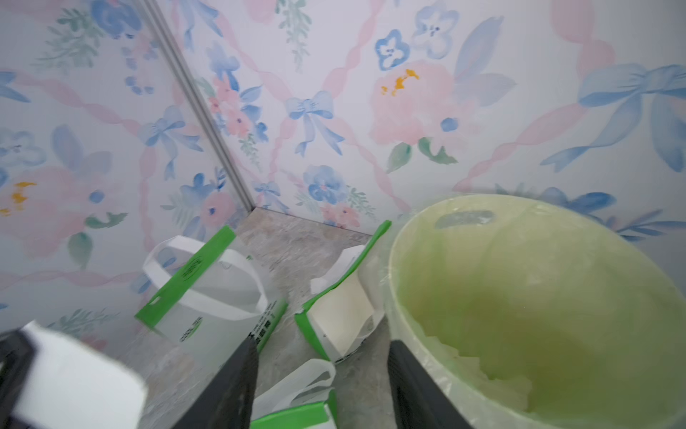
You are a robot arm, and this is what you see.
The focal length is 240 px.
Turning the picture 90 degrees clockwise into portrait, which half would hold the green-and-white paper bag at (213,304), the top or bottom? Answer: top
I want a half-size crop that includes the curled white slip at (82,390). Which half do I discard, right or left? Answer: right
